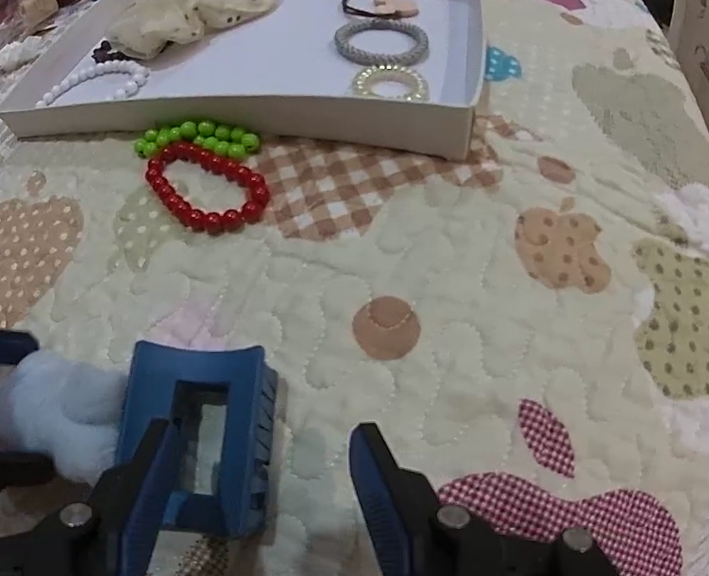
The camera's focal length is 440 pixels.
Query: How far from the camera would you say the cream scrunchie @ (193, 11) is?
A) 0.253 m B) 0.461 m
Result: A
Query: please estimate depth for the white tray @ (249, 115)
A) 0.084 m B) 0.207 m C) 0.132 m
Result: B
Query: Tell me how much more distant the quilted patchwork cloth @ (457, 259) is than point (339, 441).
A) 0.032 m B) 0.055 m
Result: A
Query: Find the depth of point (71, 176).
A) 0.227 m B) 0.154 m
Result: A
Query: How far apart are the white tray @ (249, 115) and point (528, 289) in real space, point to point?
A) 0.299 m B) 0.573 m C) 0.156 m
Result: C
